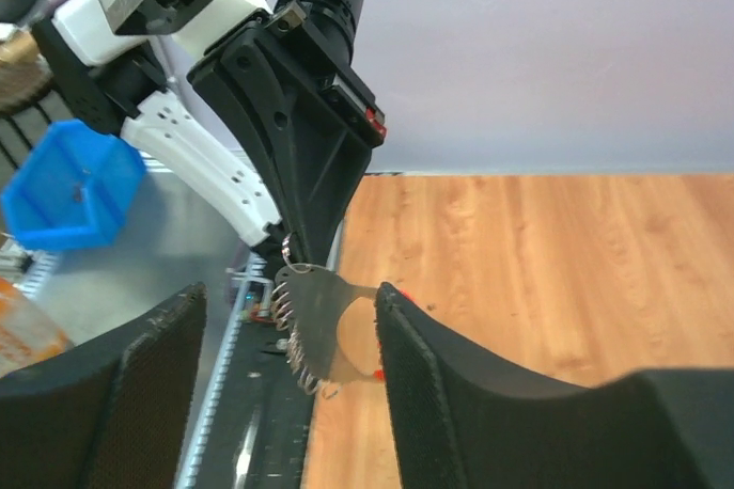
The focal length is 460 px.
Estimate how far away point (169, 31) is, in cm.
23.2
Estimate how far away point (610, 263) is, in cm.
59.6
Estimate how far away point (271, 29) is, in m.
0.226
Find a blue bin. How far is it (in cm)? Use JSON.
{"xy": [65, 198], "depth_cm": 82.8}
